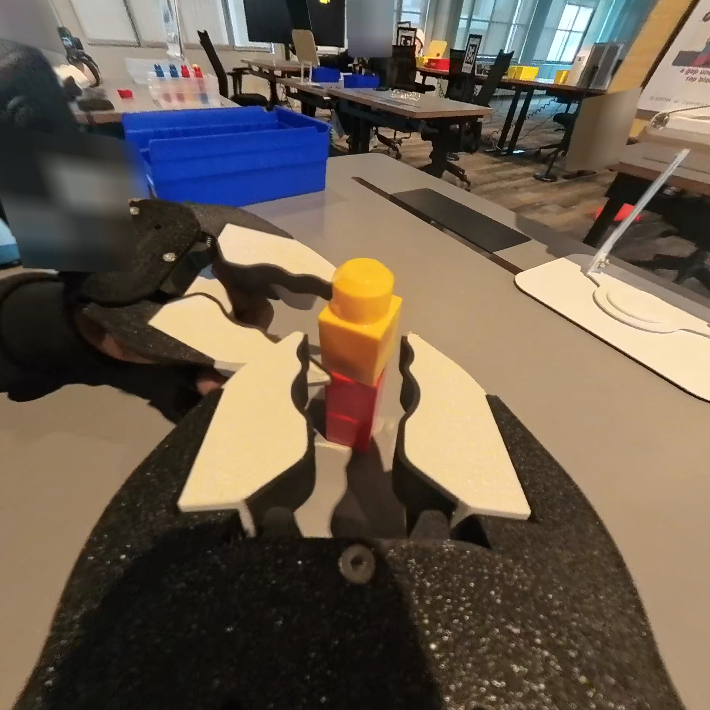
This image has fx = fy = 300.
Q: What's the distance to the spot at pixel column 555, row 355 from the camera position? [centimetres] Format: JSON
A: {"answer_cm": 28.9}
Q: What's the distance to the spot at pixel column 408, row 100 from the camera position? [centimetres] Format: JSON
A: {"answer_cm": 225.8}
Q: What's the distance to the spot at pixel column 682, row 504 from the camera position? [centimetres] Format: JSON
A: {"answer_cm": 19.6}
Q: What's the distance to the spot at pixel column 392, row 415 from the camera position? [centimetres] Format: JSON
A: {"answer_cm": 23.5}
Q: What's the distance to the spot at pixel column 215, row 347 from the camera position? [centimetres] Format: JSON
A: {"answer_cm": 14.5}
